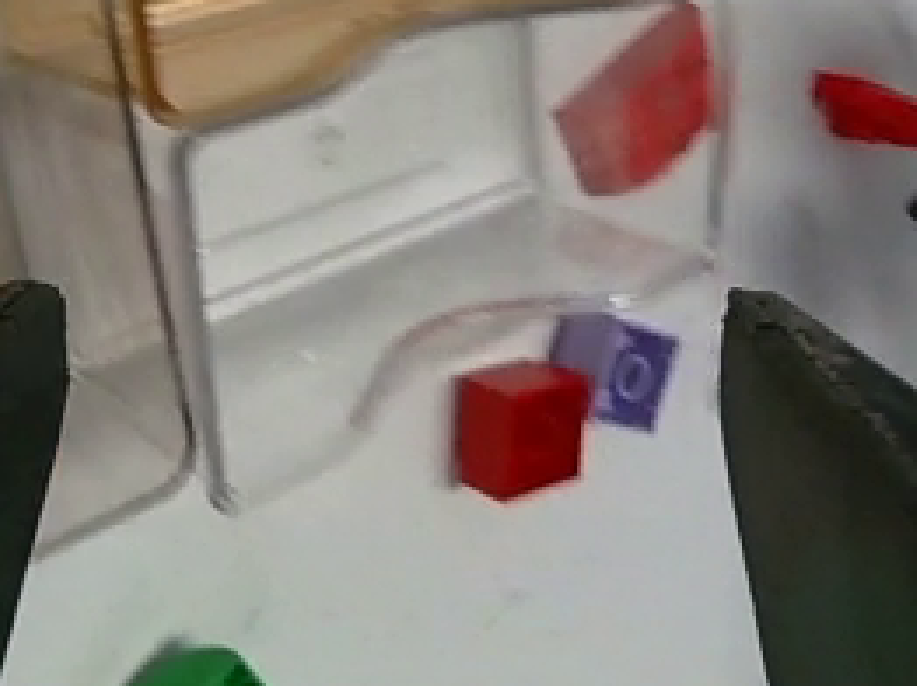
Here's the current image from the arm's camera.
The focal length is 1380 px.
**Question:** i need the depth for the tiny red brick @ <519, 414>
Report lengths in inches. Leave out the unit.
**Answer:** 15.0

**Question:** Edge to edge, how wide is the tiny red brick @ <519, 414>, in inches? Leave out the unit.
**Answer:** 1.4

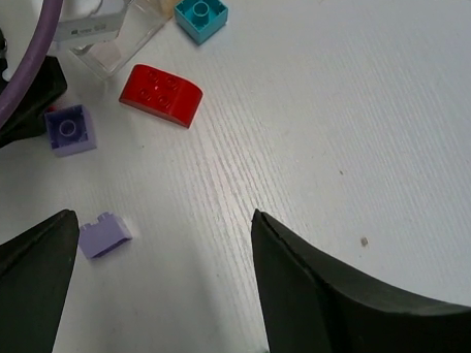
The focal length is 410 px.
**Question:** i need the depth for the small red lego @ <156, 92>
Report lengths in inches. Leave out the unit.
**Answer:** 12.6

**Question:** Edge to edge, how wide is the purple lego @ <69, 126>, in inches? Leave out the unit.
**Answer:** 1.4

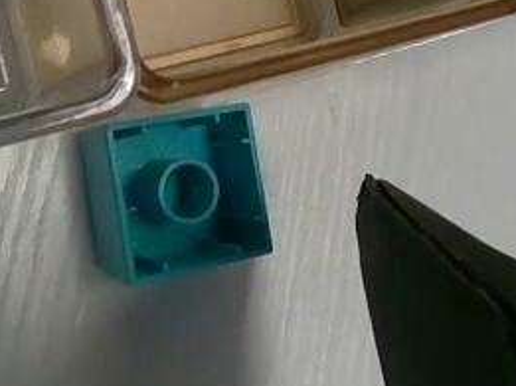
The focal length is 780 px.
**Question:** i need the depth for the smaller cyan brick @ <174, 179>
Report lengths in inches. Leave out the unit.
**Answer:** 6.3

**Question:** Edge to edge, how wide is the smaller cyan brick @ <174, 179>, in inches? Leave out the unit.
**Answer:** 1.4

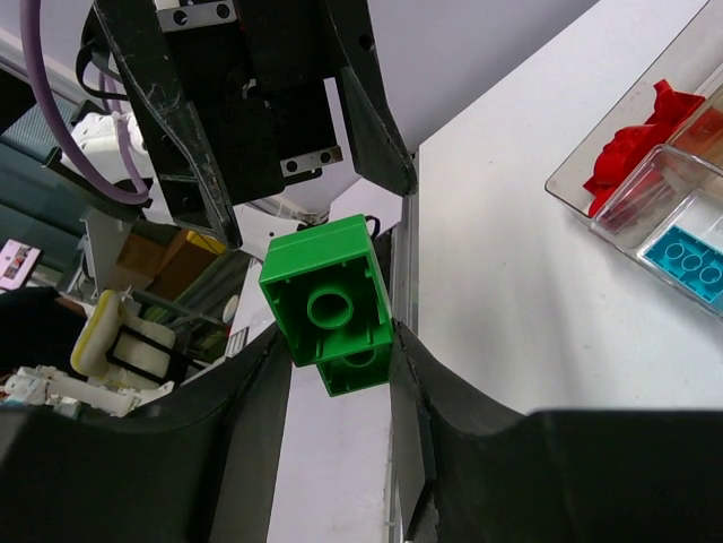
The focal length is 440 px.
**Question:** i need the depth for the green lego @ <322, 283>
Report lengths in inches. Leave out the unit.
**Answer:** 5.1

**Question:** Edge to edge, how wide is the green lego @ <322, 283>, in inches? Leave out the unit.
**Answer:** 1.3

